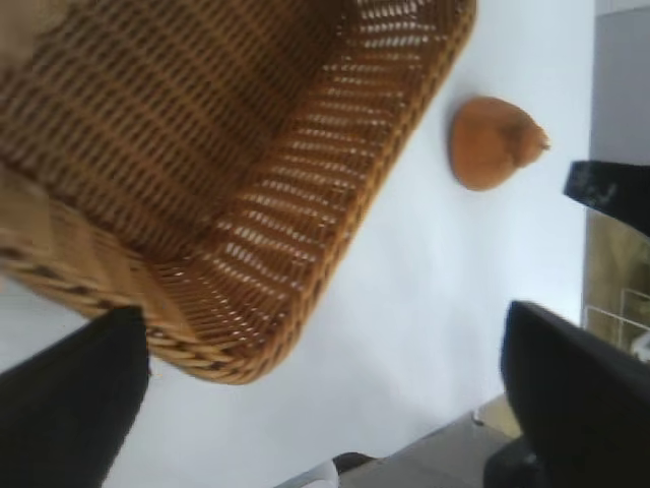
The point at column 371, row 290: more than 21 centimetres from the lens or not? True or false?

true

The point at column 71, row 35 is less than 42 centimetres from camera, true? True or false?

true

Which of the point at column 8, row 331 and the point at column 238, row 98 is the camera farther from? Tell me briefly.

My answer is the point at column 238, row 98.

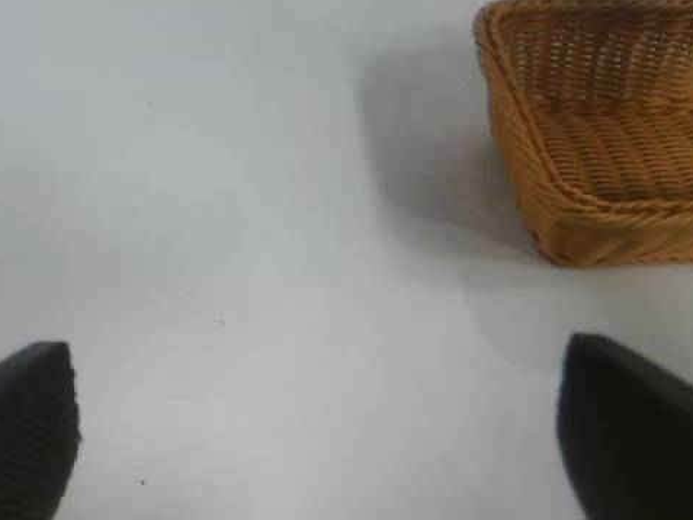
The point at column 395, row 500: more than 30 centimetres from the lens or not? True or false?

true

The point at column 209, row 279 is less than 100 centimetres from camera, true? True or false?

true

Which of the point at column 571, row 118 and the point at column 562, row 509 is the camera farther from? Tell me briefly.

My answer is the point at column 571, row 118.

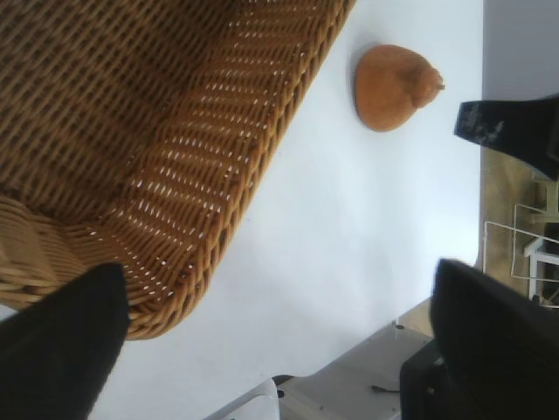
The point at column 290, row 38: more than 12 centimetres from the lens or not? True or false?

true

The point at column 455, row 243 is less than 44 centimetres from camera, true? True or false?

false

Which of the point at column 142, row 396 and the point at column 283, row 87 is the camera farther from? Tell me briefly.

My answer is the point at column 142, row 396.

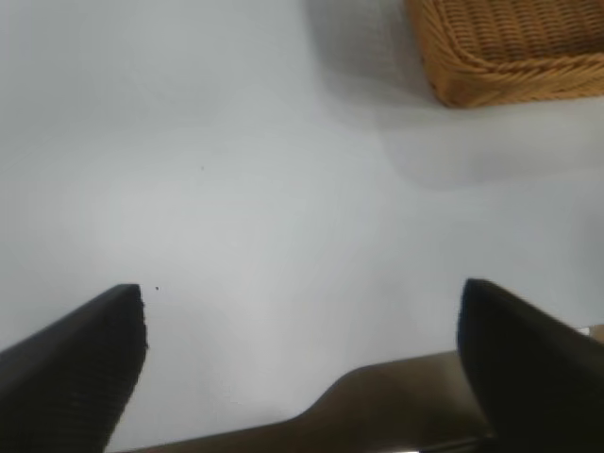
The point at column 488, row 222: more than 15 centimetres from the lens or not? True or false?

true

The point at column 287, row 364 is less than 10 centimetres from camera, true? True or false?

false

Which of the point at column 75, row 139 and the point at column 477, row 351 is the camera farther from? Tell me briefly.

My answer is the point at column 75, row 139.

